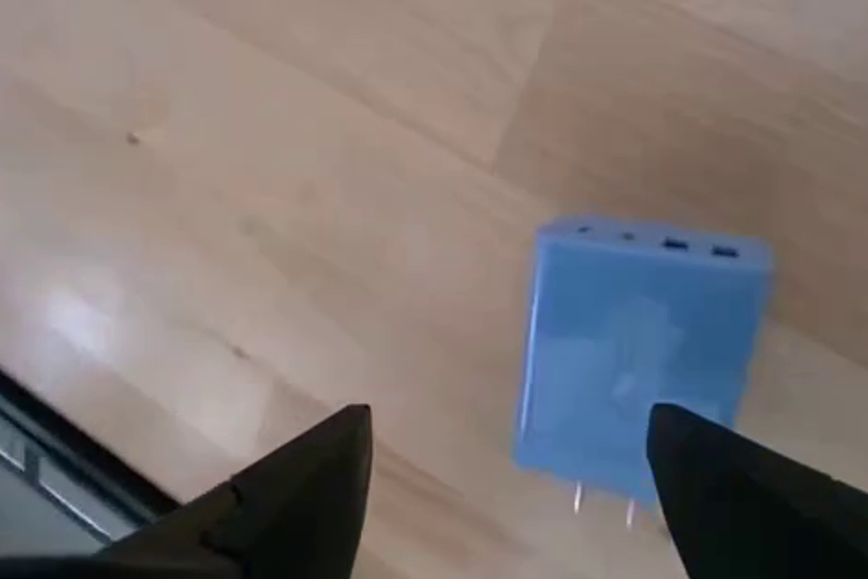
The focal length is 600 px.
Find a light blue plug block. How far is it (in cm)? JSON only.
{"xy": [638, 366], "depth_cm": 11.3}
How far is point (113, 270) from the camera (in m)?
0.212
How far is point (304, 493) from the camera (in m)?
0.072
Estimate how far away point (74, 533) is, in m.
0.280
